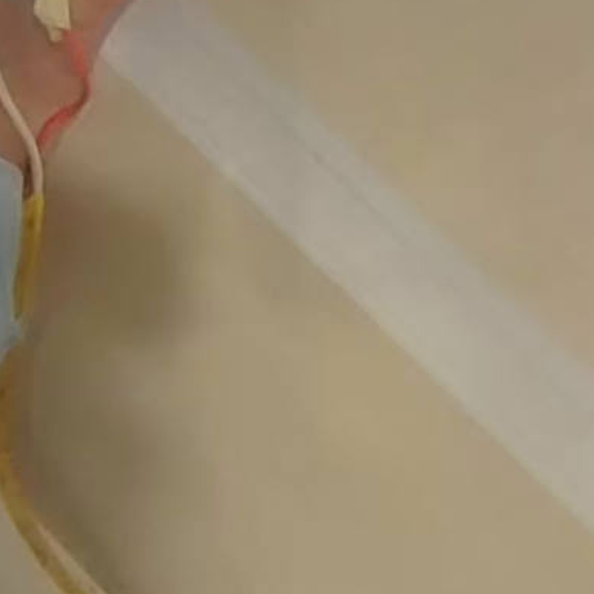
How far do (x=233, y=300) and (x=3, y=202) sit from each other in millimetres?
84

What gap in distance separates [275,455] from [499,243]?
0.339 ft

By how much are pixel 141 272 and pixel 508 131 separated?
0.434ft

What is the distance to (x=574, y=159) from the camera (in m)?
0.342

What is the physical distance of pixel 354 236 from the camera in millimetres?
353

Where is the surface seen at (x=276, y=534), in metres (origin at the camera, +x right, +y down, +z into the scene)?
(-0.007, 0.078, 0.356)

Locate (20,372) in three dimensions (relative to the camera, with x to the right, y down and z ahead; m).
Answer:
(-0.091, 0.024, 0.347)

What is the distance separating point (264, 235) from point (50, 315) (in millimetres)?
75

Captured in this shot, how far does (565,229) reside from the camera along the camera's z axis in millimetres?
343

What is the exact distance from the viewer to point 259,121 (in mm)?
352

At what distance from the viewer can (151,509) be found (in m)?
0.352

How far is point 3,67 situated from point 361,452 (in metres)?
0.171

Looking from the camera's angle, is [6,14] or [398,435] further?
[398,435]

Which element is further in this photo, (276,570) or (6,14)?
(276,570)

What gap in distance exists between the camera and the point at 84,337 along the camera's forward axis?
34.4 cm

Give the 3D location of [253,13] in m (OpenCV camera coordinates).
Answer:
(-0.015, -0.099, 0.350)

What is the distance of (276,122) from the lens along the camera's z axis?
1.156ft

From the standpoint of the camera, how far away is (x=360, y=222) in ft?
1.155

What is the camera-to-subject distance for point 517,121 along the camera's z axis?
0.344 m

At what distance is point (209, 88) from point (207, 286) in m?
0.068
